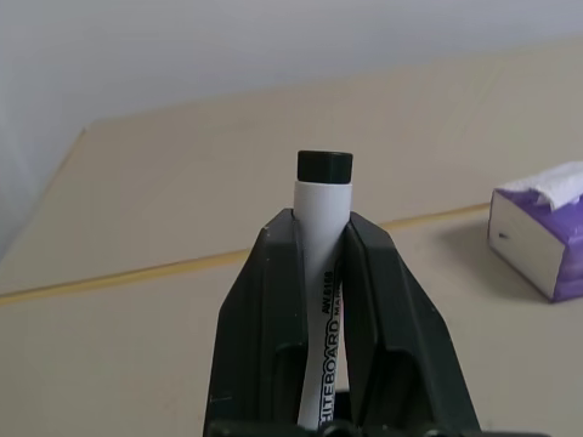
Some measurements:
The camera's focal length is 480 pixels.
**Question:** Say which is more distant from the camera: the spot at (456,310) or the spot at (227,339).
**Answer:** The spot at (456,310).

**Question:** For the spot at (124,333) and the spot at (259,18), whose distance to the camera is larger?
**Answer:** The spot at (259,18).

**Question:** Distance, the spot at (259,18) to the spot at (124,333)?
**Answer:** Roughly 766 mm.

